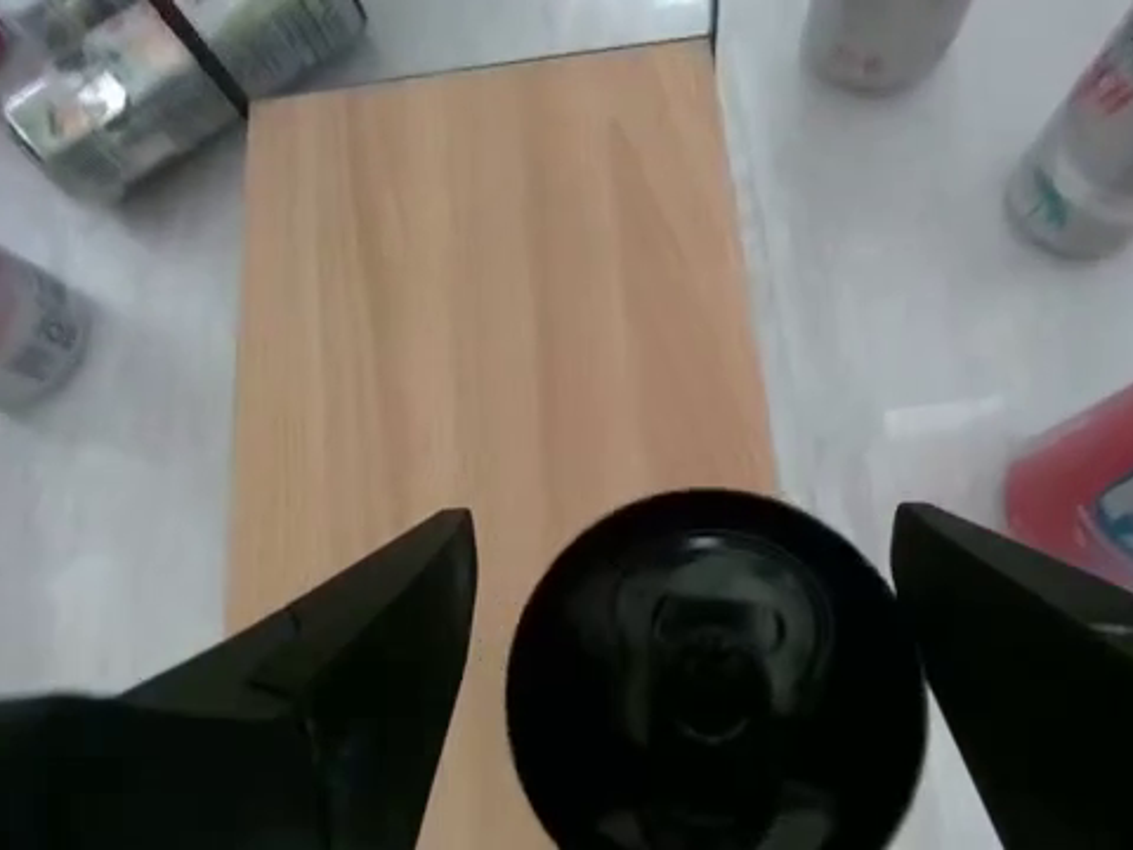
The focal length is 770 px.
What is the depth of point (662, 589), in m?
0.100
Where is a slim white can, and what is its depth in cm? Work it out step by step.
Location: (874, 38)
Opposite edges: (803, 46), (947, 46)
Apparent size = 947 - 803 = 144 px
Real size ≈ 6.1 cm
Depth = focal length × real size / apparent size = 770 × 6.1 / 144 = 32.6 cm
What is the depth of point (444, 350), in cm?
28.4
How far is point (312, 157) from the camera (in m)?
0.311
